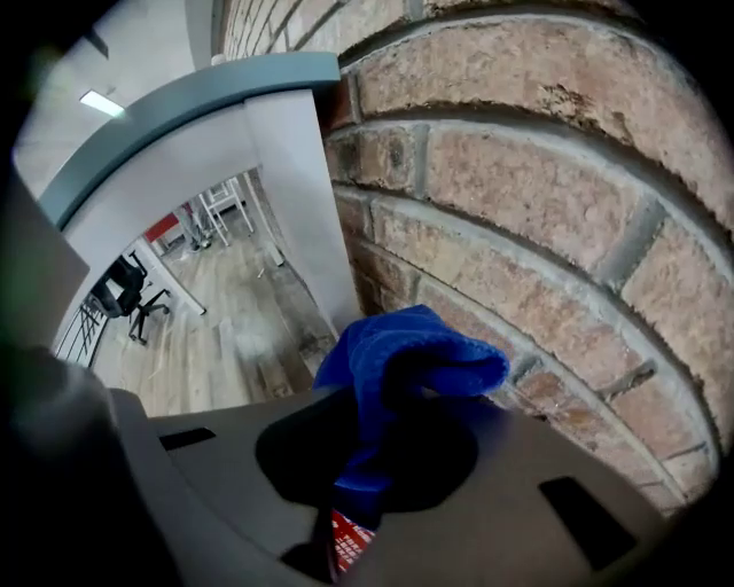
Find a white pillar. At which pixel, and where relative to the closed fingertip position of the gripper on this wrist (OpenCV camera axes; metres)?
(298, 194), offset (-0.053, -0.137, 0.021)

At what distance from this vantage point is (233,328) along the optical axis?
2.896ft

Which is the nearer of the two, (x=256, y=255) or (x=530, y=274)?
(x=530, y=274)

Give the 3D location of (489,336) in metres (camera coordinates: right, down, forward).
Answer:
(0.098, 0.034, 0.125)

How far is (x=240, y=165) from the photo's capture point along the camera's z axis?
8.8 cm

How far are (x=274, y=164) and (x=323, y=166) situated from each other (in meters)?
0.04

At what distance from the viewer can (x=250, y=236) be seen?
171.8cm

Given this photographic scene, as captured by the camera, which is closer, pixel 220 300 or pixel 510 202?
pixel 510 202

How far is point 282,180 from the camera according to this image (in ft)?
0.37

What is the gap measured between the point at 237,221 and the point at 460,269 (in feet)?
10.55

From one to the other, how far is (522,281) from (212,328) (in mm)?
1409

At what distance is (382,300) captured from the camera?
0.25 metres

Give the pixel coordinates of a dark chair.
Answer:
(124,297)

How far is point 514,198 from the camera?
0.07m

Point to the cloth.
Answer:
[400, 368]

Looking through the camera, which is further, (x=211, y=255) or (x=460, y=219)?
(x=211, y=255)

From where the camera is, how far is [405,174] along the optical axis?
0.11m

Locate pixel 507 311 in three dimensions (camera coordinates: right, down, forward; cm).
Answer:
(9.4, 1.1, 10.1)

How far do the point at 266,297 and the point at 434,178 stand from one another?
1.16 metres

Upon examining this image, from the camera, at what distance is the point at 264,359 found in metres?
0.73
